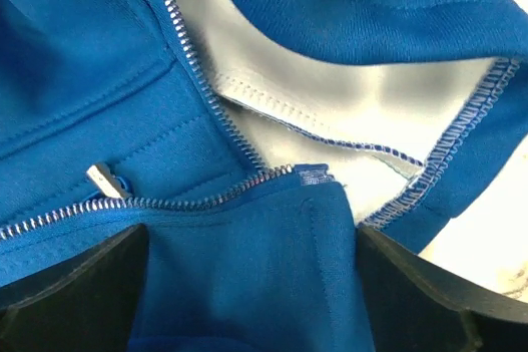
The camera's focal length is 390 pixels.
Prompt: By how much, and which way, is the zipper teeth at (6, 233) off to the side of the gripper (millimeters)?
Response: left: 84 millimeters

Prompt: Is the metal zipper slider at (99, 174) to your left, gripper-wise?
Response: yes

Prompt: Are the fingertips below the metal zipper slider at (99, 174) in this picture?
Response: yes

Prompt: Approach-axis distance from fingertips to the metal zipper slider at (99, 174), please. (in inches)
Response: 0.5 inches

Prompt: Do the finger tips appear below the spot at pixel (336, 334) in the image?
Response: no

